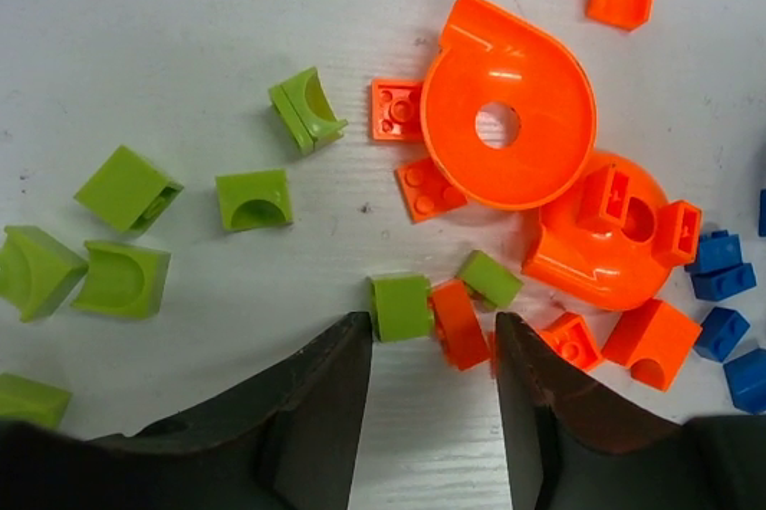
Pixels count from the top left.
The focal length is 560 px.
The Euclidean distance from the gripper fingertips to the orange plate at (495,59) is 7.1 cm.
Right now, the small orange brick at (431,196) is 3.5 cm from the gripper tips.
